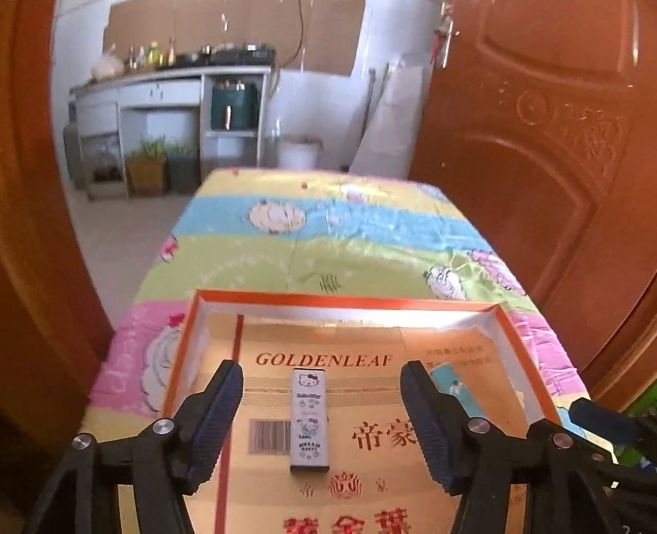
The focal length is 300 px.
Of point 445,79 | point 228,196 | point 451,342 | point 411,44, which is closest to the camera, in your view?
point 451,342

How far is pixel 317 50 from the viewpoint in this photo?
5.290ft

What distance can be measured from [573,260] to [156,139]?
2038 millimetres

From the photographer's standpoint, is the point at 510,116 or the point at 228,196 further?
the point at 510,116

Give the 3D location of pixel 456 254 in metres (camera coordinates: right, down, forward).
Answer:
(0.186, -0.020, 0.416)

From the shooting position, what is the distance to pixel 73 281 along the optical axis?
0.571ft

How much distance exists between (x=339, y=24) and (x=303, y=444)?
2.17 metres

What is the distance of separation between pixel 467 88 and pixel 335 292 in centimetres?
78.6

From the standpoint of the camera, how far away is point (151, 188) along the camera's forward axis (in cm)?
153.6

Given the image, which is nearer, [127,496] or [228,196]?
[127,496]

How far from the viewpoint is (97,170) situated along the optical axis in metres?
1.46

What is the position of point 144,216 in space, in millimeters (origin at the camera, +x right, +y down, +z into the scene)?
(-979, -284, 1396)

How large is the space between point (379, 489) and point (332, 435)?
2.02 inches

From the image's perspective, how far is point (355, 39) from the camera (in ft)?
5.22

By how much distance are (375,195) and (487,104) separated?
1.554 feet

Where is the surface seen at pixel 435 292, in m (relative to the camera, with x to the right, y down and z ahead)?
(0.125, 0.029, 0.340)

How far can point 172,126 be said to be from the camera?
1.57 metres

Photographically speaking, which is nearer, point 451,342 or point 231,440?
point 231,440

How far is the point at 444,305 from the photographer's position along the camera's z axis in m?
0.28

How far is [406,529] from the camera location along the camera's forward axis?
0.420ft

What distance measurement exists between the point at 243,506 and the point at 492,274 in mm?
406

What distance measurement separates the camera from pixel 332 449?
0.587ft

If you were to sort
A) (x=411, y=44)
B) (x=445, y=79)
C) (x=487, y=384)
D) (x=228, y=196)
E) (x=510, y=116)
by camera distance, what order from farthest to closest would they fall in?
(x=411, y=44) → (x=445, y=79) → (x=510, y=116) → (x=228, y=196) → (x=487, y=384)
